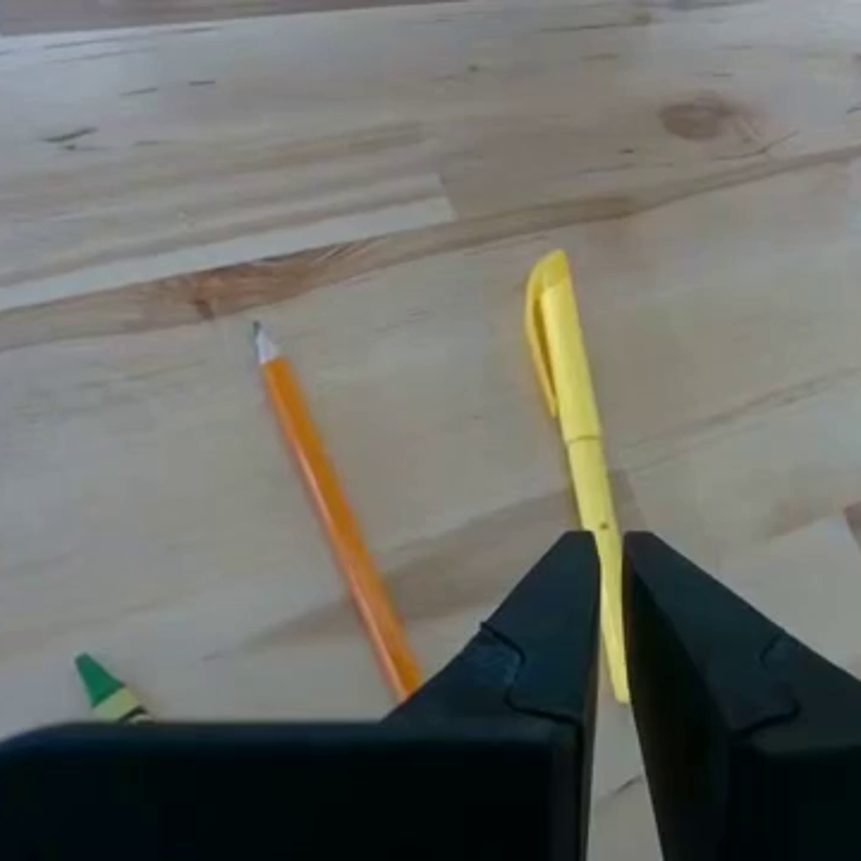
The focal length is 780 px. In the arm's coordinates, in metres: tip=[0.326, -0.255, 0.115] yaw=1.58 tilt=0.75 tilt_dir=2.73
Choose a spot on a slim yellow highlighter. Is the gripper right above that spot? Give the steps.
Slim yellow highlighter: pixel (572, 431)
Where the gripper would land: (436, 630)
Error right in the image: about 0.038 m
Error up in the image: about 0.060 m
Image right, in the arm's axes = (cos(yaw), sin(yaw)) = (cos(1.58), sin(1.58)) = (-0.009, 1.000)
Image up, in the arm's axes = (-sin(yaw), cos(yaw)) = (-1.000, -0.009)
Move = error right * image right + error up * image up = 0.038 * (-0.009, 1.000) + 0.060 * (-1.000, -0.009) = (-0.060, 0.037) m
New position = tip + move = (0.326, -0.255) + (-0.060, 0.037) = (0.266, -0.218) m
Length of the move = sqrt((-0.060)^2 + 0.037^2) = 0.070 m
Lined up (within 0.02 m)? 0.070 >= 0.02, so no
